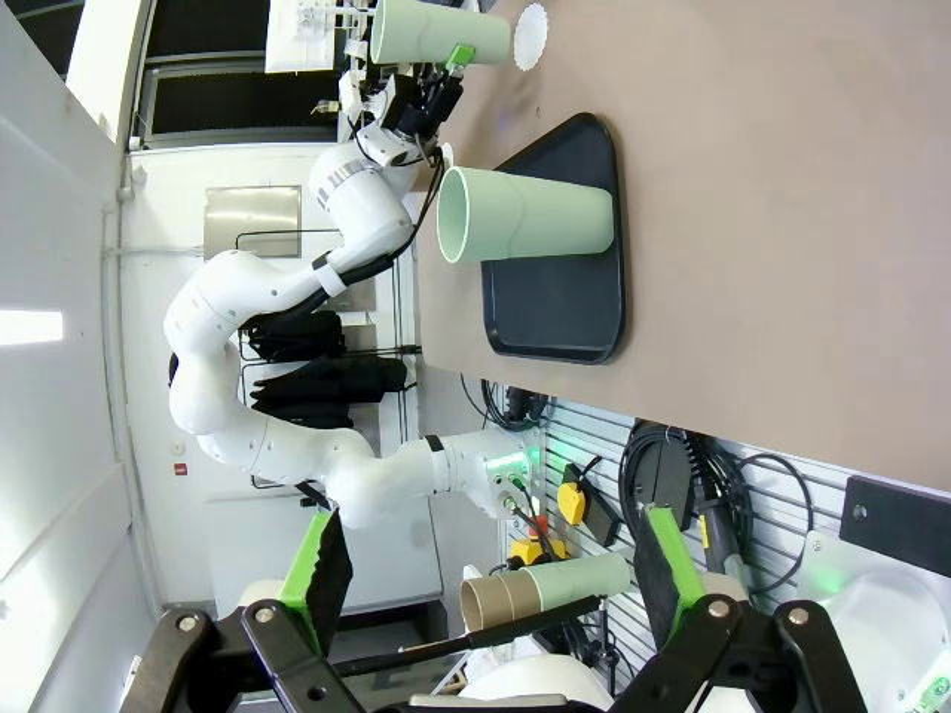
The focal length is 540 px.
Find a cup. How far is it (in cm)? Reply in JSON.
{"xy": [494, 214], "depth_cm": 43.9}
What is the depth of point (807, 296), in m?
0.307
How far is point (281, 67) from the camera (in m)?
2.570
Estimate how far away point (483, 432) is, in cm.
103.9
